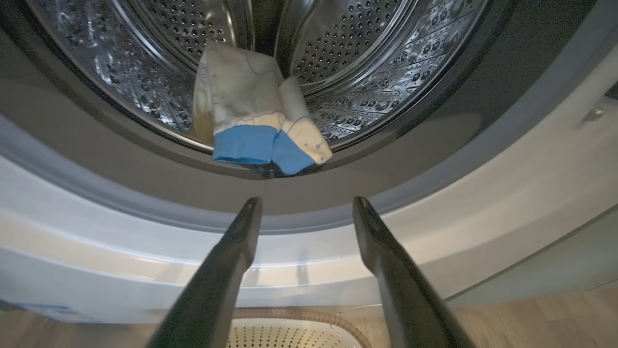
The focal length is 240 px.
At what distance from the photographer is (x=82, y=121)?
0.560 feet

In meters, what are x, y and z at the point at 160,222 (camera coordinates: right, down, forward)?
(-0.117, 0.041, 0.185)

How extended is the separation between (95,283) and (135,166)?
0.462 ft

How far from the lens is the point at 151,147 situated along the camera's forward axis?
20.5 centimetres

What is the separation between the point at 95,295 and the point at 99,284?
0.042 m

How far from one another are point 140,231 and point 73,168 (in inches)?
2.88

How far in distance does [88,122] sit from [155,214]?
0.292ft

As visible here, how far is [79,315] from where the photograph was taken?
0.296 meters

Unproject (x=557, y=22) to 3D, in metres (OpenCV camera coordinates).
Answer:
(0.120, -0.071, 0.102)

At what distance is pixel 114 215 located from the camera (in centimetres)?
17.5

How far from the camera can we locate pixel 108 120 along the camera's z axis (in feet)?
0.638

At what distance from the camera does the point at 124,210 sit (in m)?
0.172

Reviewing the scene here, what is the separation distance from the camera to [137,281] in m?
0.219

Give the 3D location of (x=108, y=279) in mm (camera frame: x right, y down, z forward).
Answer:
(-185, 101, 211)

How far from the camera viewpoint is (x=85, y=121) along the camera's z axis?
0.174 m

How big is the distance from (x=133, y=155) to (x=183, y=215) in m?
0.064

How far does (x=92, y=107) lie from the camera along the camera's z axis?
0.621ft

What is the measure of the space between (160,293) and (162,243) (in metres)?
0.081
